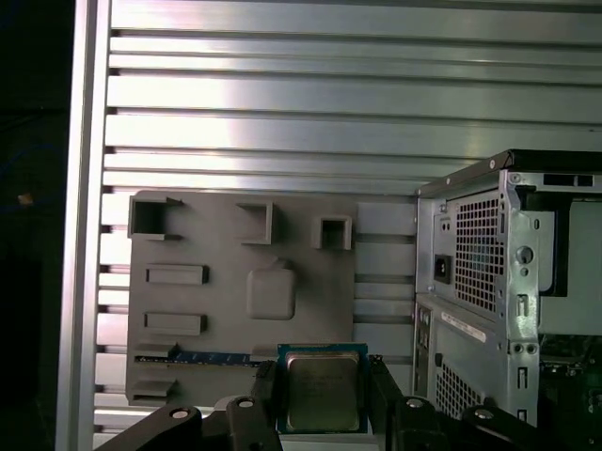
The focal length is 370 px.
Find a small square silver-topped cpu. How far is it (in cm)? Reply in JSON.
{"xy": [323, 378], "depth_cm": 14.7}
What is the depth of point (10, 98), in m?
1.227
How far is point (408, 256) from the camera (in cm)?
36.7
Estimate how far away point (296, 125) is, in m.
0.371
